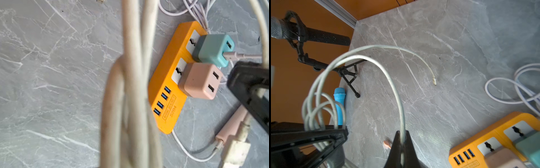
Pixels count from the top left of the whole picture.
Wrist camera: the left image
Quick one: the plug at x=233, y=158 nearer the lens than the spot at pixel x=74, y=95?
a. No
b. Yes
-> b
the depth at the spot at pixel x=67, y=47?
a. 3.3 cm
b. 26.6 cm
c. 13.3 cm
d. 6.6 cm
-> b
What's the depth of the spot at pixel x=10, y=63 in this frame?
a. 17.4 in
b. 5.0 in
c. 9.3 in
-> c
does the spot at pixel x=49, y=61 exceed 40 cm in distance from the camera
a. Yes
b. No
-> b
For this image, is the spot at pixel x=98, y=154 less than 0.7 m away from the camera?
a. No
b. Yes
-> b
